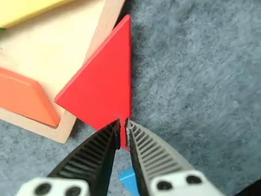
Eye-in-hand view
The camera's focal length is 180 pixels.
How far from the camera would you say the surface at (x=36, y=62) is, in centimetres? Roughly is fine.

about 12 centimetres

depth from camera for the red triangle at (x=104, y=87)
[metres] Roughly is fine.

about 0.12 metres

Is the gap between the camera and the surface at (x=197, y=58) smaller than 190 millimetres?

yes

